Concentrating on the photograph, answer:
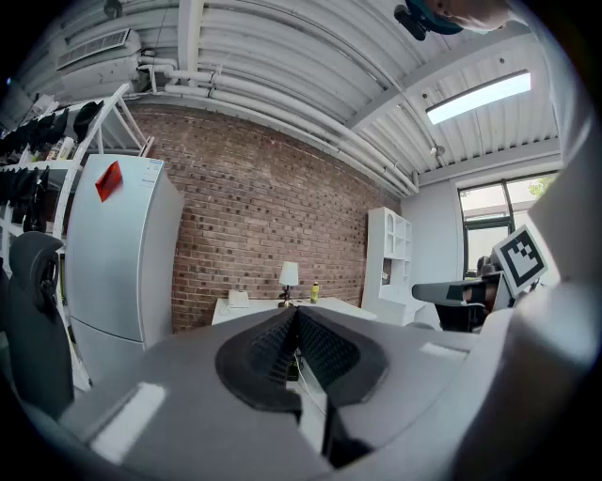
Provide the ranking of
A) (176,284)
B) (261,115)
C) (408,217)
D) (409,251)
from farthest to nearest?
(408,217)
(409,251)
(261,115)
(176,284)

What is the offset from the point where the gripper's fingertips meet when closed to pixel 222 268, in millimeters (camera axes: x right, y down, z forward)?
(-661, 185, 989)

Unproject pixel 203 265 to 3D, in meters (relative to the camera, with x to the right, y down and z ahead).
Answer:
(-0.788, 0.209, 1.026)

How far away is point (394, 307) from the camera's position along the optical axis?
1.444 m

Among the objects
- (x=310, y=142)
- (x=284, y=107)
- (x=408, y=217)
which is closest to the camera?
(x=284, y=107)

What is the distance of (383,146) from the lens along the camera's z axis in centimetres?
187.1

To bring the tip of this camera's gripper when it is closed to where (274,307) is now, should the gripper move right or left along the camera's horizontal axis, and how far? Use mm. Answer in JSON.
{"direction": "left", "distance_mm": 221}

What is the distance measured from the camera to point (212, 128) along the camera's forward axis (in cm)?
105.1

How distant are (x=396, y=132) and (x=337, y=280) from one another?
232.8 cm

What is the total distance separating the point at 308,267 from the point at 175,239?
1235mm

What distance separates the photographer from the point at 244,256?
1193mm

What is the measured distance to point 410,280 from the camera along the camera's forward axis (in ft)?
8.089

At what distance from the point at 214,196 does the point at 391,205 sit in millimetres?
2989

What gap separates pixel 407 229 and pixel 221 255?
298.1 centimetres

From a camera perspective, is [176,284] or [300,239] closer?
[176,284]

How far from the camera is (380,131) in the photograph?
5.300 feet

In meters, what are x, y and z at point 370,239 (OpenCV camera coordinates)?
(1.002, -0.012, 1.923)

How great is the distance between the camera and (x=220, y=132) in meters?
1.095

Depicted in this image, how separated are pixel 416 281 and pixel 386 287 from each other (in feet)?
3.773

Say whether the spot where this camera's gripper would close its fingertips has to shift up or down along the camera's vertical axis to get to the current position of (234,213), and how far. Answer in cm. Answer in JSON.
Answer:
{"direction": "up", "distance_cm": 28.3}

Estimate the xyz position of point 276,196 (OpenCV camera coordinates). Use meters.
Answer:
(-0.239, -0.427, 1.361)

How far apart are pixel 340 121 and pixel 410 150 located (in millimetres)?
1420

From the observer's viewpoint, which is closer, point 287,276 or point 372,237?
point 287,276

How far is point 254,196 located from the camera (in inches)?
49.46

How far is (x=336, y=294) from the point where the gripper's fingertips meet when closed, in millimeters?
1760

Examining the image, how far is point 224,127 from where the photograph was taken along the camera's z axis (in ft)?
3.644

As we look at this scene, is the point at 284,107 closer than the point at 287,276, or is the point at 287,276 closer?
the point at 287,276
